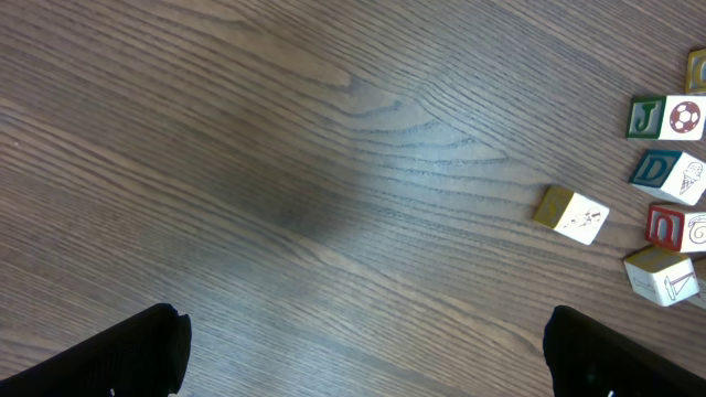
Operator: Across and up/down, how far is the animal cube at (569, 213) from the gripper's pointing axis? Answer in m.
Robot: 0.152 m right, 0.047 m down
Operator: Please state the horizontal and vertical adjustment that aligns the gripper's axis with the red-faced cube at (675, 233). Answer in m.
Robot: 0.240 m right, 0.067 m down
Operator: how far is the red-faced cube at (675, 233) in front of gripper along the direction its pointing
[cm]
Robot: 15.6 cm
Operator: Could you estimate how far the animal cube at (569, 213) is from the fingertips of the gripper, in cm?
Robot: 21.8 cm
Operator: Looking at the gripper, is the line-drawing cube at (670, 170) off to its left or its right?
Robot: right
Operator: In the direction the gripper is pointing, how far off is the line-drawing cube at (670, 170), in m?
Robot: 0.164 m
